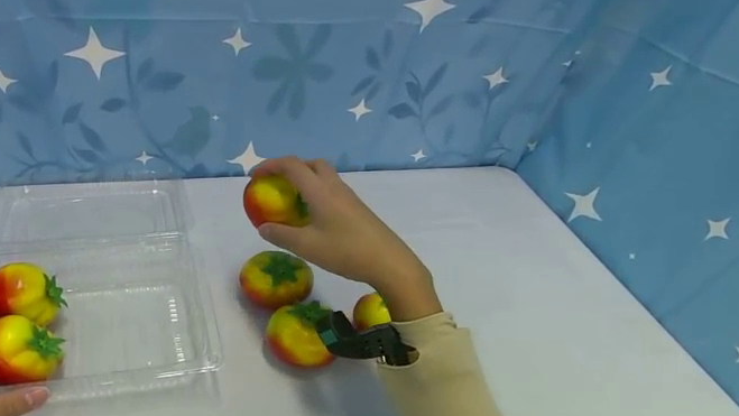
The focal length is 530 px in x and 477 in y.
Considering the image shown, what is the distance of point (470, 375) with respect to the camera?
387 mm

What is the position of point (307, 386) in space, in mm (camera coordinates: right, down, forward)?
(-56, 189, 491)

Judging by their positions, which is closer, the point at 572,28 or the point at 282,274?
the point at 282,274

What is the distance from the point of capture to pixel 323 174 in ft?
1.505

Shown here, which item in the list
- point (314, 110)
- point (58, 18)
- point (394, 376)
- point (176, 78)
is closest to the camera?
point (394, 376)

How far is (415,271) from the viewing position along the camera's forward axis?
1.328ft

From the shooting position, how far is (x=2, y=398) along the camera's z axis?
33.6 cm

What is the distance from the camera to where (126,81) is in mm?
574

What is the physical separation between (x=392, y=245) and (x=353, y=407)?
19.1 centimetres

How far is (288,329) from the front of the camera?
47.7cm

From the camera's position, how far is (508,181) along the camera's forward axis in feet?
2.844

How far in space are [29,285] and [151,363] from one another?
14.0 cm

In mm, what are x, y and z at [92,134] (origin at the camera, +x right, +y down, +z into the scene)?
(-339, -104, 605)

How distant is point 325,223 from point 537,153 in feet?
1.767

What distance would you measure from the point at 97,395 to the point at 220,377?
0.373 feet

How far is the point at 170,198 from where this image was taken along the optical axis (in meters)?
0.657

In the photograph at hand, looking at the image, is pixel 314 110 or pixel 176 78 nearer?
pixel 176 78

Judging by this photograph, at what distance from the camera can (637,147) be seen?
2.387 ft

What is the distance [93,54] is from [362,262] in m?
0.398

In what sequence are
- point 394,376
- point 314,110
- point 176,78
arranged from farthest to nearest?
1. point 314,110
2. point 176,78
3. point 394,376

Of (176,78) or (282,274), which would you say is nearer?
(282,274)

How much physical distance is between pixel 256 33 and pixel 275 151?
0.591ft

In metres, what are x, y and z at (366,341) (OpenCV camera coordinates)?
(-0.002, 0.113, 0.406)
